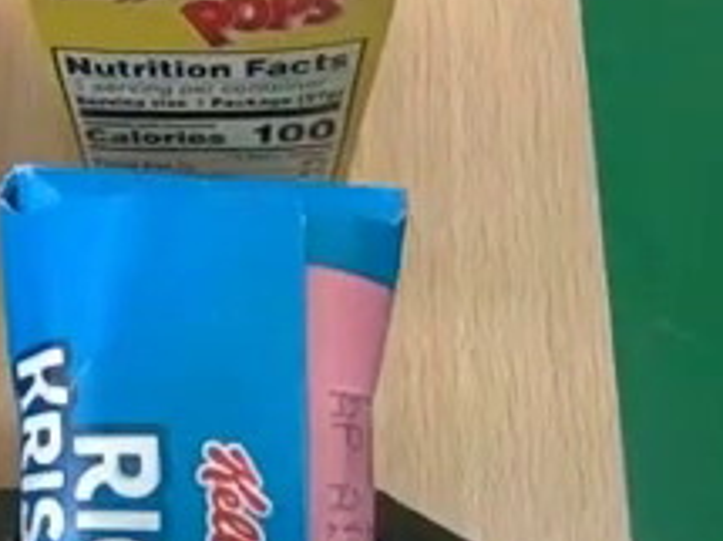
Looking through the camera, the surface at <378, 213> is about 9.8 centimeters away.
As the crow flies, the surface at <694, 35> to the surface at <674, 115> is 3.2 centimeters.
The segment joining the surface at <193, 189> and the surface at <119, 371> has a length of 1.7 centimeters.
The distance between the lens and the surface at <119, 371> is 8.6 centimeters.
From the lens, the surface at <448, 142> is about 24.0 centimeters away.
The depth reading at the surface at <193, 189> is 9.2 centimeters.
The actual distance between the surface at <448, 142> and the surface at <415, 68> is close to 1.8 centimeters.
